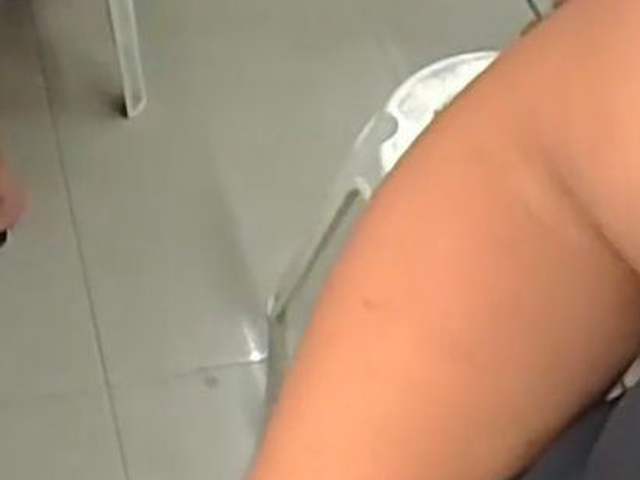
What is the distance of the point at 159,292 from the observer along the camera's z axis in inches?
62.19

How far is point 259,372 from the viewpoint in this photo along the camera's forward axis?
1525 mm

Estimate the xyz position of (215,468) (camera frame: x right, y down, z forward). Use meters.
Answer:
(-0.142, 0.311, 1.460)

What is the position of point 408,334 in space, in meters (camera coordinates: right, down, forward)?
(0.027, 0.030, 0.346)

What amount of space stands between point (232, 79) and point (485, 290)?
148.4 cm

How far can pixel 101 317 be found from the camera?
1.528m

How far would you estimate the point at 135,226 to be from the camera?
1.617 m

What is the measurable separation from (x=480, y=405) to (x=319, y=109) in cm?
153.1

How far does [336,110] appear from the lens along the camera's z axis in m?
1.863

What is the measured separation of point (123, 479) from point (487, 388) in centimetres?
115.0

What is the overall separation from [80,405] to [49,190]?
0.333m

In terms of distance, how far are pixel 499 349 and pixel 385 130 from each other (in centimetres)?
89.5

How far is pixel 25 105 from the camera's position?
162.5 centimetres

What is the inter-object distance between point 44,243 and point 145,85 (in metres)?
0.351

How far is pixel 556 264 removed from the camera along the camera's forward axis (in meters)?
0.356

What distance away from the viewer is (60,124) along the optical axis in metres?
1.659

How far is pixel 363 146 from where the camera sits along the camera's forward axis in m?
1.318

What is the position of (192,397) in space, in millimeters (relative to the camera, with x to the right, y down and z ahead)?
(-179, 221, 1499)
